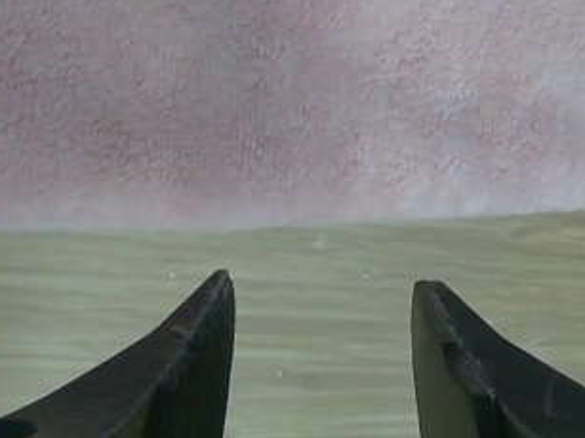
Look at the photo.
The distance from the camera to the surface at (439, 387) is 10.4 cm.
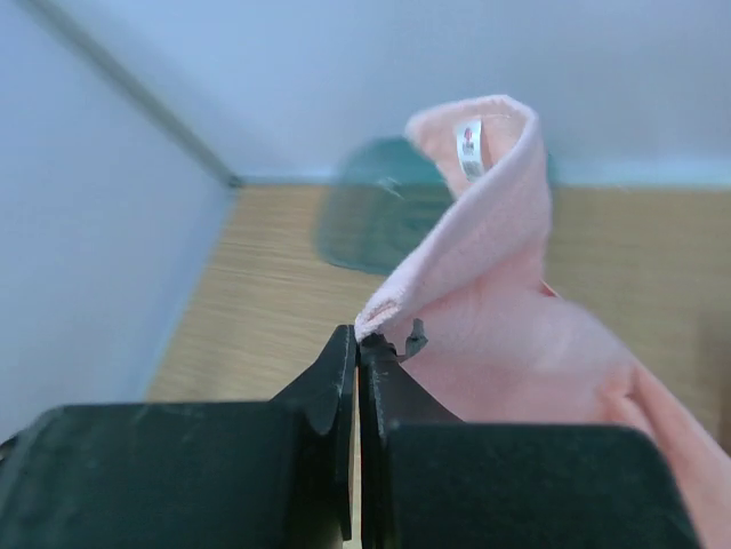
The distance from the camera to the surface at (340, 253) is 81.6 cm.
